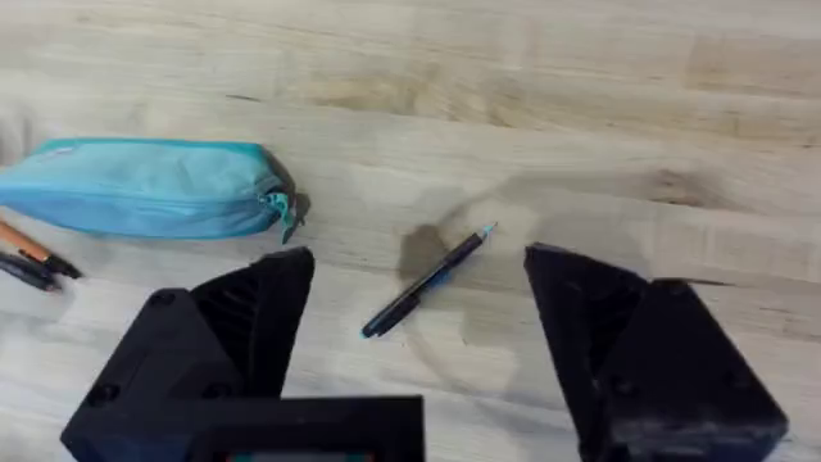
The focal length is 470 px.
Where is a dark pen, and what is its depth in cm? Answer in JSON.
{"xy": [32, 273], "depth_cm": 43.5}
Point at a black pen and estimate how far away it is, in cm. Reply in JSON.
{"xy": [400, 307], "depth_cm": 39.2}
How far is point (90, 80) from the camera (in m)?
0.435
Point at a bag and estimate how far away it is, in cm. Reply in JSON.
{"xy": [146, 188], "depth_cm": 33.3}
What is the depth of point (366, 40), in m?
0.402
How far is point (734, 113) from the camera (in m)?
0.366
